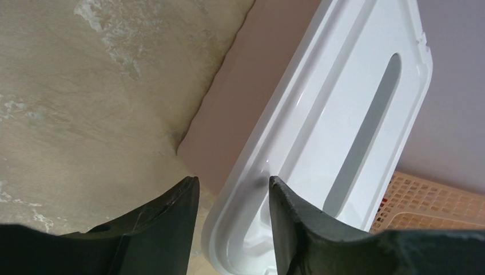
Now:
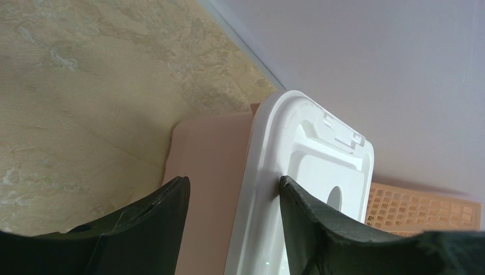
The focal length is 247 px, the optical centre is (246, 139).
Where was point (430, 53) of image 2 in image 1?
out of view
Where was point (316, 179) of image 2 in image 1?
[396, 26]
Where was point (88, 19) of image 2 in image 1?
out of view
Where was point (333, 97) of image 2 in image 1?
hidden
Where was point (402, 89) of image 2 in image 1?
[467, 35]
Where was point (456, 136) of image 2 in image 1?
out of view
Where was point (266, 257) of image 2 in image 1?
[359, 37]
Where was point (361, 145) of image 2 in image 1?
[426, 47]
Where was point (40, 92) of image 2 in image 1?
out of view
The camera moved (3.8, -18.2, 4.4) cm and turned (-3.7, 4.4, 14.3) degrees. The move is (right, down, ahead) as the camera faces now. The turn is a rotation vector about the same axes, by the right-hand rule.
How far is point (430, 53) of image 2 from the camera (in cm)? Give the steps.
In image 1: out of view, so can't triangulate
Estimated depth ≈ 25.9 cm
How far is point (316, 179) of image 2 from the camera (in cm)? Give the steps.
In image 1: (396, 26)
Lens distortion: small
Corrected for the turn = (396, 26) rotated by (3.7, -4.4, -14.3) degrees = (342, -21)
Disparity in y = -21 − 179 = -200 px
Pixels from centre = -21 − 139 = -160 px
Depth = (focal length × move down − pixels from centre × move ahead) / disparity = (247 × (-18.2) − (-160) × 4.4) / (-200) = (-4495.4 − (-704)) / (-200) = -3791.4 / (-200) = 19.0 cm
